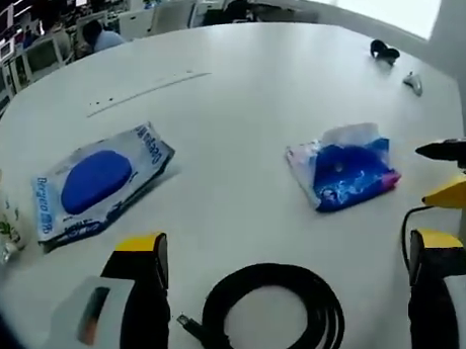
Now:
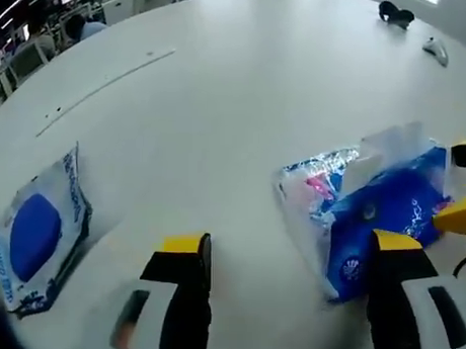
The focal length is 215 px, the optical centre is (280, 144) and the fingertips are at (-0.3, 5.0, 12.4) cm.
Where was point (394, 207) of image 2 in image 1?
[355, 167]
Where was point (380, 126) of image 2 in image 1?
[346, 124]
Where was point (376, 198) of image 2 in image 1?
[343, 161]
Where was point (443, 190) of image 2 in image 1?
[389, 165]
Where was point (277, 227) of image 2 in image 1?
[286, 174]
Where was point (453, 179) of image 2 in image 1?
[394, 159]
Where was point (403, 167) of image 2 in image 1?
[359, 146]
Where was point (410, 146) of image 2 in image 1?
[367, 134]
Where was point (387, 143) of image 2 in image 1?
[352, 130]
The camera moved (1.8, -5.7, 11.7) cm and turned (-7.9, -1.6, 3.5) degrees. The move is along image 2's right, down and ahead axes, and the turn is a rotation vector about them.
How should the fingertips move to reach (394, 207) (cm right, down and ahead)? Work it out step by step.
In image 1: (355, 167)
Lens distortion: too large to triangulate
Estimated depth ≈ 13.5 cm
Right of the camera ≈ 8.2 cm
Down from the camera ≈ 4.6 cm
From the fingertips = (right, down, depth) − fingertips = (8.2, 4.6, 13.5) − (-0.3, 5.0, 12.4) = (8.5, -0.4, 1.1) cm
If I closed now, would that point be between the fingertips? no
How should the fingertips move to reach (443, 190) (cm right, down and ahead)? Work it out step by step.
In image 1: (389, 165)
Lens distortion: too large to triangulate
Estimated depth ≈ 14.4 cm
Right of the camera ≈ 14.1 cm
Down from the camera ≈ 4.0 cm
From the fingertips = (right, down, depth) − fingertips = (14.1, 4.0, 14.4) − (-0.3, 5.0, 12.4) = (14.4, -1.0, 2.0) cm
If I closed now, would that point be between the fingertips? no
